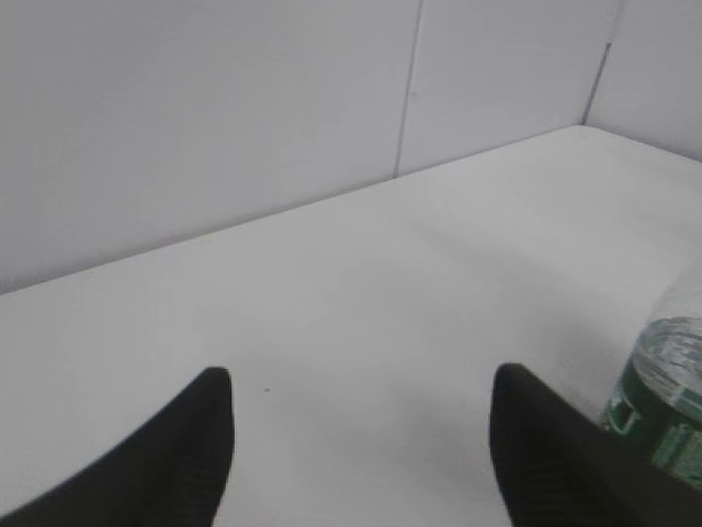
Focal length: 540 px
* **the point at 101,381 range from camera (inches):** 12.5
* **camera-to-point at 189,286 distance (inches):** 15.9
* **camera depth of the point at 6,102 (inches):** 13.1
* **range delta the point at 296,227 minus the point at 77,272 (inches):** 3.0
* **viewer distance to the point at 397,82 (inches):** 21.0
